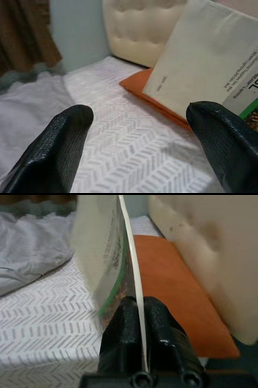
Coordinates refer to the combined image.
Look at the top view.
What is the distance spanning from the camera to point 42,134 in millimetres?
65

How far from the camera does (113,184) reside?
1.289ft

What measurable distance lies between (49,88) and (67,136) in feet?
2.793

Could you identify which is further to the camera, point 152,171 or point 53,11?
point 53,11

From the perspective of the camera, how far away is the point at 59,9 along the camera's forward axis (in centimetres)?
90.0

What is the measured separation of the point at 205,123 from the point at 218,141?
0.038 feet

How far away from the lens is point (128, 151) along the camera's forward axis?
46.2 centimetres

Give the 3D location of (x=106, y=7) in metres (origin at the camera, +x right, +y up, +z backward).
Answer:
(-0.137, 0.526, -0.950)

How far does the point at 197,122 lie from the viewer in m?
0.091

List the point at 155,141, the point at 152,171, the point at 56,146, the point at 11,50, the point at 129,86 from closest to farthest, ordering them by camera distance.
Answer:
the point at 56,146, the point at 152,171, the point at 155,141, the point at 129,86, the point at 11,50

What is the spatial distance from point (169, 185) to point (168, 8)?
2.015 ft

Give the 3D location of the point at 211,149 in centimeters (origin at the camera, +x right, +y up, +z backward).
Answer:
(3.9, -2.5, -7.8)

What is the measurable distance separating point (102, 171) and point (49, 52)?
2.336ft

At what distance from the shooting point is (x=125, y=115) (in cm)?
60.0

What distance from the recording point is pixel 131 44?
2.969 ft

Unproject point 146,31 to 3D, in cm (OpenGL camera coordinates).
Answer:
(7.6, 31.6, -78.1)

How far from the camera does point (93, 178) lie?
16.31 inches

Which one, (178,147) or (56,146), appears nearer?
(56,146)

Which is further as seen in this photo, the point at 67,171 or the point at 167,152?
the point at 167,152

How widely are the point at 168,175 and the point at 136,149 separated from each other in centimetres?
10.9

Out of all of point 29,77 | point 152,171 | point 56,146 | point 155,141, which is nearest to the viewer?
point 56,146

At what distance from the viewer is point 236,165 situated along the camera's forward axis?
6.2cm

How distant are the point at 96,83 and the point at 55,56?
0.282 m
